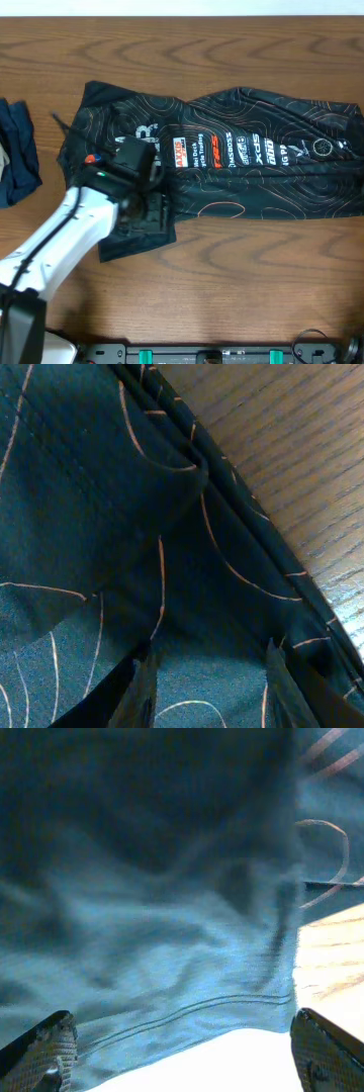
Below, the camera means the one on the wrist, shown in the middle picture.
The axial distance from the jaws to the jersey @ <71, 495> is 0.5 in.
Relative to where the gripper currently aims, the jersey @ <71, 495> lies 1.5 in to the left and 1.8 in up.
